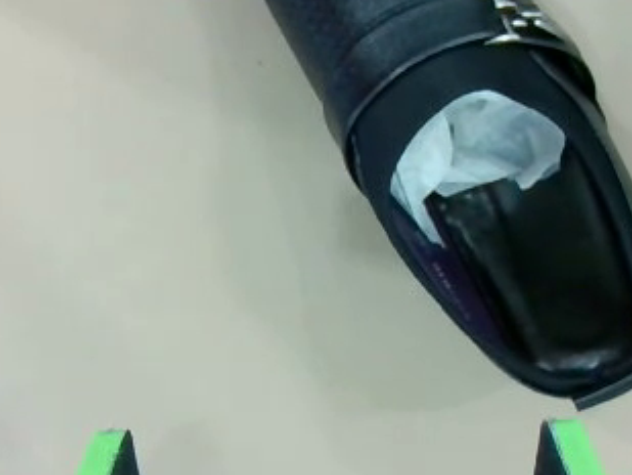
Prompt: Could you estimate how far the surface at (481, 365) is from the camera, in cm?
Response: 31.4 centimeters

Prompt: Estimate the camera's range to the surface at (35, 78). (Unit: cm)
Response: 33.5 centimeters

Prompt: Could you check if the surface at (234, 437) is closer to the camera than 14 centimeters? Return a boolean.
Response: false

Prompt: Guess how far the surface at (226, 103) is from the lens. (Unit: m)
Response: 0.316 meters

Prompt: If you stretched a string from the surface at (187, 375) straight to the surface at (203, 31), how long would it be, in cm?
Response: 16.0 centimeters

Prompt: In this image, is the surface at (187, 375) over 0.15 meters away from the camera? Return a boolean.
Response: true

